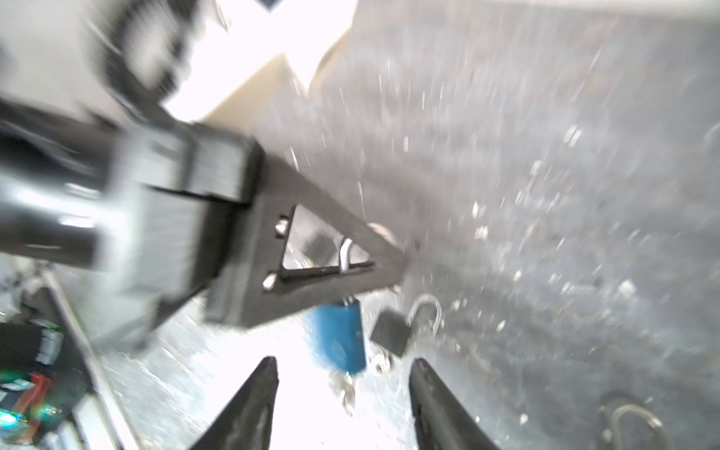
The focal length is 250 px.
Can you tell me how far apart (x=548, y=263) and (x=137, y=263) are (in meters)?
0.28

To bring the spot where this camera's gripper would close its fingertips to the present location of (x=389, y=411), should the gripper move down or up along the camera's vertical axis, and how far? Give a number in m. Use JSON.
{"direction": "down", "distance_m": 0.095}

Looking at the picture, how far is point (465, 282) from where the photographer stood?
0.770 feet

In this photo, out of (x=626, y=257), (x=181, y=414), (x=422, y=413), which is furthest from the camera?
(x=181, y=414)

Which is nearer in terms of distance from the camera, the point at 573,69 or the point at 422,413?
the point at 422,413

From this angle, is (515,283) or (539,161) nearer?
(515,283)

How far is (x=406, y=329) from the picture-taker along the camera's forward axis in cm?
22.3

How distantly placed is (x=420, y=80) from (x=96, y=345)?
52.1 centimetres

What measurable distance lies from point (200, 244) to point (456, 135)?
304 mm

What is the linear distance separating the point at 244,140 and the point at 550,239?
273 millimetres

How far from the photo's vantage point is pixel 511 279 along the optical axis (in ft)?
0.74

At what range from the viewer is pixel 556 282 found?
0.22 meters

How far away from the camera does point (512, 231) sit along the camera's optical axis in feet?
0.79

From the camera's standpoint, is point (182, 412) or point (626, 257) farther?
point (182, 412)

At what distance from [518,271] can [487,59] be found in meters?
0.27

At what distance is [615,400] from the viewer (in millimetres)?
181

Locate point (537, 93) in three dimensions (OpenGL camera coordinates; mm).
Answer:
(227, 144, -294)

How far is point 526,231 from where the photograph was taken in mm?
239

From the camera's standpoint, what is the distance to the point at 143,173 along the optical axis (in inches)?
2.48

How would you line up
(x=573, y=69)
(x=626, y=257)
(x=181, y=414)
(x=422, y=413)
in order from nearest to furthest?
(x=422, y=413), (x=626, y=257), (x=181, y=414), (x=573, y=69)

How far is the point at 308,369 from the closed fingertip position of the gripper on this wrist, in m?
0.17

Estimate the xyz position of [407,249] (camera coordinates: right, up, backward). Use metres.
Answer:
(0.065, -0.023, -0.260)

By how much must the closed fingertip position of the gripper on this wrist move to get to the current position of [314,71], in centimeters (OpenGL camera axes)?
(-1.2, 11.3, -1.6)

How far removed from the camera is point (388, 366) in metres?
0.22

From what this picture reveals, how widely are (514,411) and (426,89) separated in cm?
33.8

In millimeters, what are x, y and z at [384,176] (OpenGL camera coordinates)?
(47, 55, -301)

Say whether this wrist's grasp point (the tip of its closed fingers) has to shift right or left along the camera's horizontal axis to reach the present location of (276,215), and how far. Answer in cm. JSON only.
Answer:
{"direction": "left", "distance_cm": 2.5}
